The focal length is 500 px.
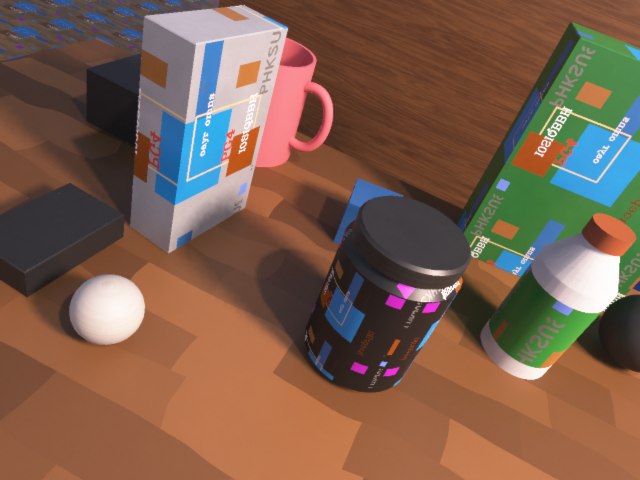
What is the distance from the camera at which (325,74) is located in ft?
2.932

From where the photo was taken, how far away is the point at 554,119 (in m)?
0.415

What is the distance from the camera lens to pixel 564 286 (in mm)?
344

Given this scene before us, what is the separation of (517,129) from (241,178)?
0.825 ft

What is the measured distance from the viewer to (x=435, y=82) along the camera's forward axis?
830mm

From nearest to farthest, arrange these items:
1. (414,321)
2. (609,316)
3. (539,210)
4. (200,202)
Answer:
(414,321)
(200,202)
(609,316)
(539,210)

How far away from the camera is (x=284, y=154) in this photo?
533 millimetres

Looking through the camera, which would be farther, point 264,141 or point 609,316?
point 264,141

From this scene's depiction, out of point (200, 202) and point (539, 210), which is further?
point (539, 210)

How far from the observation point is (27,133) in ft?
1.494

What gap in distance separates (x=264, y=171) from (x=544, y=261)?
284mm

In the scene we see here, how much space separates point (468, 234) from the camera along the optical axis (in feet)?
1.623

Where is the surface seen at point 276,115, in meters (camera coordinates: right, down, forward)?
(-0.042, -0.121, 0.489)

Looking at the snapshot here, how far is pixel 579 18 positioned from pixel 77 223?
0.714 meters

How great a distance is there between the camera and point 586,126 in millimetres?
411

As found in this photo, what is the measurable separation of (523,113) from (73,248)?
391mm

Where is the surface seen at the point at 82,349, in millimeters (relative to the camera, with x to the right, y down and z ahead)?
(-145, 67, 308)

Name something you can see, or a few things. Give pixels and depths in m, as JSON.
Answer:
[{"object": "jar", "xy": [385, 292], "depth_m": 0.281}, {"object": "box", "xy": [54, 236], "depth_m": 0.340}]
